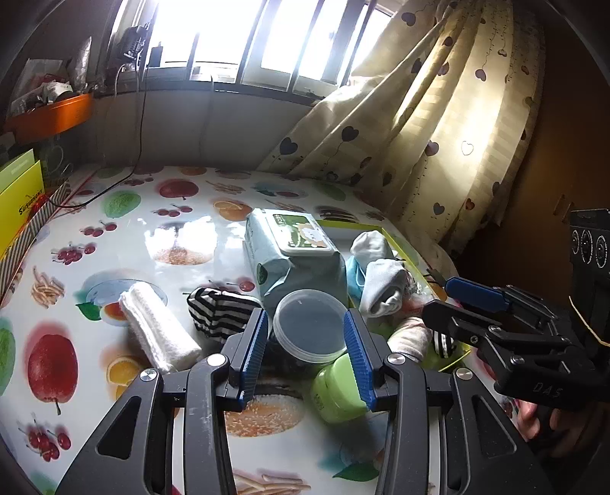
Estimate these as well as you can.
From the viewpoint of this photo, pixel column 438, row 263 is 66 cm away.
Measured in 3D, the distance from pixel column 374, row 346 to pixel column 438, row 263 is 70 cm.
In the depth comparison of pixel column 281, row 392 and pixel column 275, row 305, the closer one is pixel column 281, row 392.
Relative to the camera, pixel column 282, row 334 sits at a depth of 17 cm.
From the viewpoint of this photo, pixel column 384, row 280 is 26 cm away.
